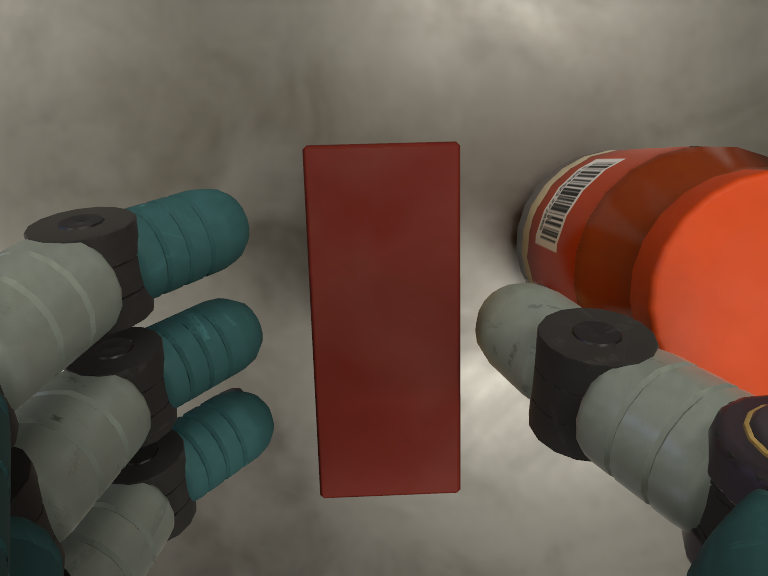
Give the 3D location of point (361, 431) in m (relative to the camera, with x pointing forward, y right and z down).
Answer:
(0.190, -0.007, 0.045)

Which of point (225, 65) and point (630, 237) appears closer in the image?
point (630, 237)

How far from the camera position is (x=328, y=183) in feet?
0.573

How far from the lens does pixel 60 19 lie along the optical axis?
311mm

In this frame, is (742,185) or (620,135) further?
(620,135)

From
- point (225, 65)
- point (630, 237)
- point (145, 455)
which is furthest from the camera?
point (225, 65)

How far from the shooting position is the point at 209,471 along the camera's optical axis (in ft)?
0.633

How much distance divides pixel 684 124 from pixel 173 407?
0.299 meters

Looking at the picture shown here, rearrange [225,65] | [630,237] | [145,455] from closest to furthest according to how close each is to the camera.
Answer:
[145,455] < [630,237] < [225,65]

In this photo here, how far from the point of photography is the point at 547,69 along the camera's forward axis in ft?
1.063

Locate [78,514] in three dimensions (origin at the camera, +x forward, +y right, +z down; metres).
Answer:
(0.137, -0.069, 0.051)

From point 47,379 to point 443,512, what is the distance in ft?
0.962

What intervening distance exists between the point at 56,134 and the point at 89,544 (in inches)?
9.55

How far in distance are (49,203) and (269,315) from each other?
13.2cm

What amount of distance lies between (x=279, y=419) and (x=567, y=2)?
0.910 ft

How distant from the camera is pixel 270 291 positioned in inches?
13.51

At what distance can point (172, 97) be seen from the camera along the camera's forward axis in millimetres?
321

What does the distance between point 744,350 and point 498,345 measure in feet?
0.276

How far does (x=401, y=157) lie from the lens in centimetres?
17.4

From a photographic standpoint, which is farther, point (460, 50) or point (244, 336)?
point (460, 50)

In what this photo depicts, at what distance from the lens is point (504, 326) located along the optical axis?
0.184 m

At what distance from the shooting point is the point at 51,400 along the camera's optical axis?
146 millimetres

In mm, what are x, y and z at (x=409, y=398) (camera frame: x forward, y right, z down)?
(189, 8, 34)
